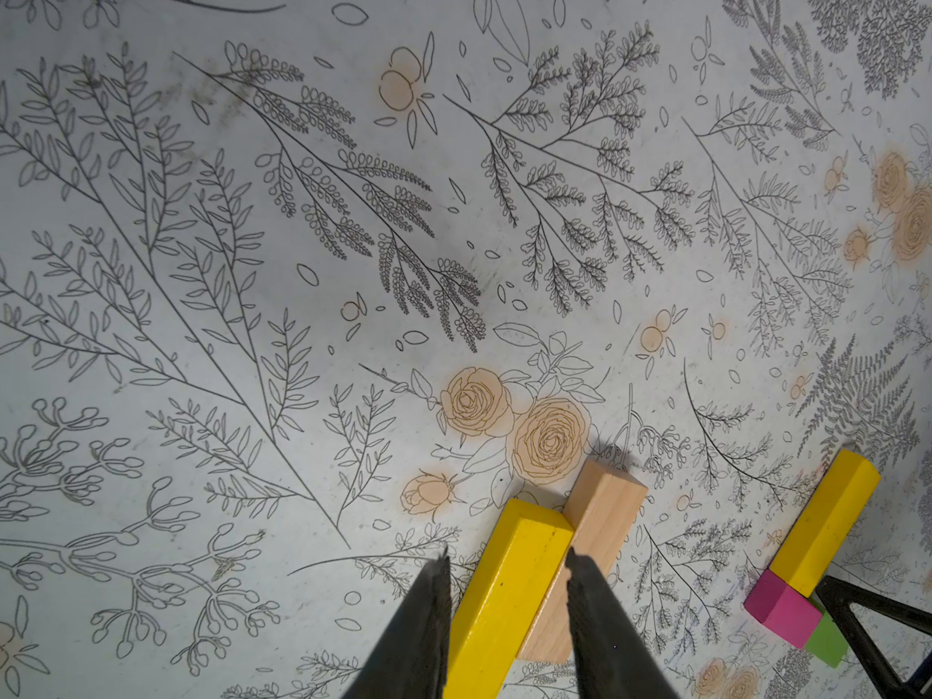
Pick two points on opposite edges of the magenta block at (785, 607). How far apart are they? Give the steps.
Real size ≈ 2.8 cm
Edges: (769, 628), (797, 592)
Apparent size = √((797 − 769)² + (628 − 592)²) = 46 px
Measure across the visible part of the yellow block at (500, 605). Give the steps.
Real size ≈ 3.2 cm
Edges: (466, 589), (532, 620)
Apparent size = √((532 − 466)² + (620 − 589)²) = 73 px
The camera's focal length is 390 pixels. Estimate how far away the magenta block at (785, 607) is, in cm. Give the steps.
Depth = focal length × real size / apparent size = 390 × 2.8 / 46 = 23.7 cm
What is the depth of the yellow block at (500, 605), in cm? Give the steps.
Depth = focal length × real size / apparent size = 390 × 3.2 / 73 = 17.1 cm
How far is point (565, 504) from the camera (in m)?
0.185
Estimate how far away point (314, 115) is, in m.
0.118
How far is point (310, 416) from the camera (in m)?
0.136
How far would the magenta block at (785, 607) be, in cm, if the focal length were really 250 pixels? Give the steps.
Depth = focal length × real size / apparent size = 250 × 2.8 / 46 = 15.2 cm
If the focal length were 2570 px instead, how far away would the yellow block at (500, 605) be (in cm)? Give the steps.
Depth = focal length × real size / apparent size = 2570 × 3.2 / 73 = 112.7 cm
